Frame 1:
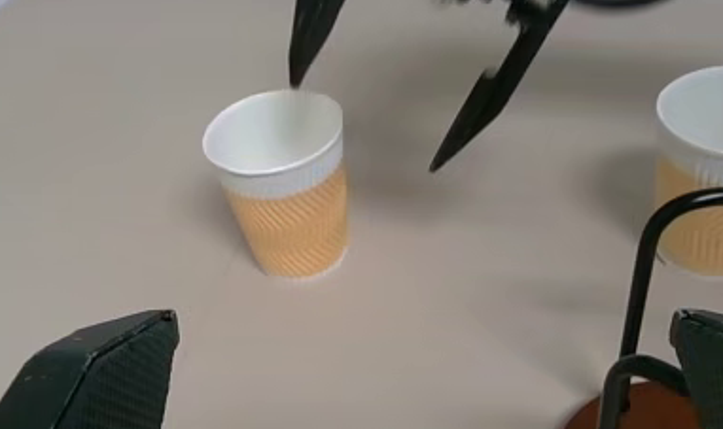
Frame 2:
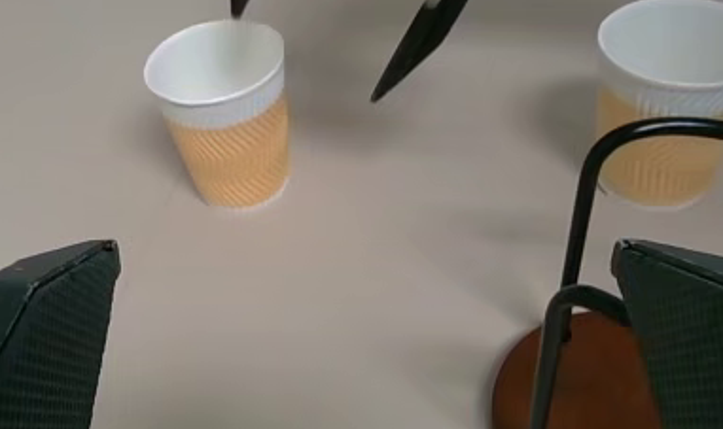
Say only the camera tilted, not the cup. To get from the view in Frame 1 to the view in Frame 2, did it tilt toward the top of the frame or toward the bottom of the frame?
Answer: toward the bottom of the frame
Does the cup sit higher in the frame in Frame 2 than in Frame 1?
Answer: yes
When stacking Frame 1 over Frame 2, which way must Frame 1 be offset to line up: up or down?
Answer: up
